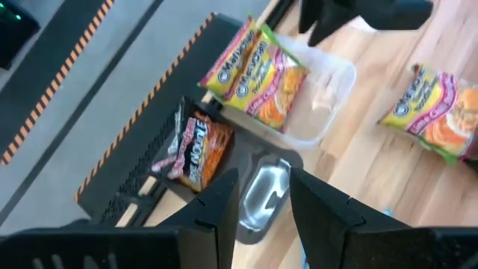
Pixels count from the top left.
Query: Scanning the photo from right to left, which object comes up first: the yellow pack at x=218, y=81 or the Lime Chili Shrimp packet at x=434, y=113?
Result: The Lime Chili Shrimp packet
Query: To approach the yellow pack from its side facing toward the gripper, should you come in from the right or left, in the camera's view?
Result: Right
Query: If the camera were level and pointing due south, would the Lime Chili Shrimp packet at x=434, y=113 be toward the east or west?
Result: West
